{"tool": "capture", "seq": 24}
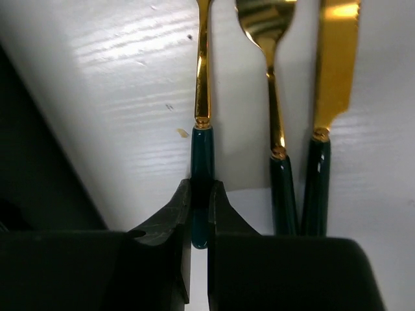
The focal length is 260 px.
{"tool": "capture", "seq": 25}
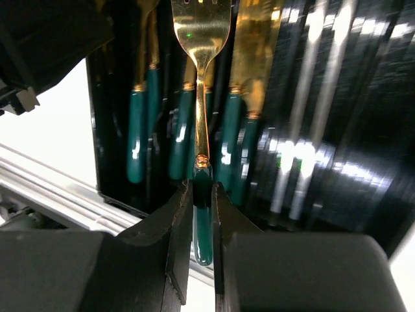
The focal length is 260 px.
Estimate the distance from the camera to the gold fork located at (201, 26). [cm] 14.5
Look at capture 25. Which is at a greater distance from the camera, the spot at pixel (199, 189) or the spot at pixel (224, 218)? spot at pixel (199, 189)
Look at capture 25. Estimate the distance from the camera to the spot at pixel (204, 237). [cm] 14.8
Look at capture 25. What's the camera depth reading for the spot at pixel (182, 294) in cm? 9.4
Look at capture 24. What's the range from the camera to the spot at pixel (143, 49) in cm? 11.6
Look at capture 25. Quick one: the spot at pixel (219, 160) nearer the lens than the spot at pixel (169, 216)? no
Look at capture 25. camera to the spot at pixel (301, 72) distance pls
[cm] 16.2
